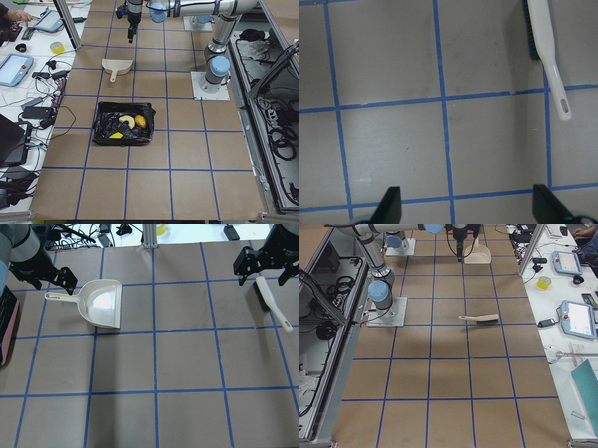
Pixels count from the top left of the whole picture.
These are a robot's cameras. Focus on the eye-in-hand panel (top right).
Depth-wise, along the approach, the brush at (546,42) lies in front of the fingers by two hundred ninety-seven millimetres.
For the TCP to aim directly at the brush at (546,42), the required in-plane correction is one hundred eighty-six millimetres right and one hundred seventy-five millimetres up.
